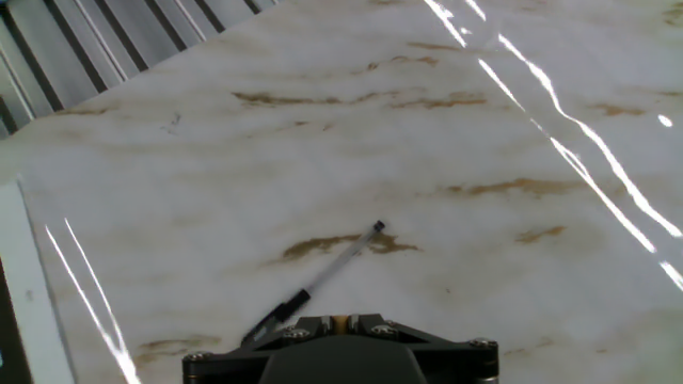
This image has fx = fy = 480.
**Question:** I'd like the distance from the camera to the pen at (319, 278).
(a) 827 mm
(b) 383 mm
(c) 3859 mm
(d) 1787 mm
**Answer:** b

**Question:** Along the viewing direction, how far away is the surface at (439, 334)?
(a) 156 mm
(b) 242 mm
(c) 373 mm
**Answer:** c

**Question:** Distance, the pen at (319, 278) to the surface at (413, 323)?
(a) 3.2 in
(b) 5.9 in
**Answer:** a

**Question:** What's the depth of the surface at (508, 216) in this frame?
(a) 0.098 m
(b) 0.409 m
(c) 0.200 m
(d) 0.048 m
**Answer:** b

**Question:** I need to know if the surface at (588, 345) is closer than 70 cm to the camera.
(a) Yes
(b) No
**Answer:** a

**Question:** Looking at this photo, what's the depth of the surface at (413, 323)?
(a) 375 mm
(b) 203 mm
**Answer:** a

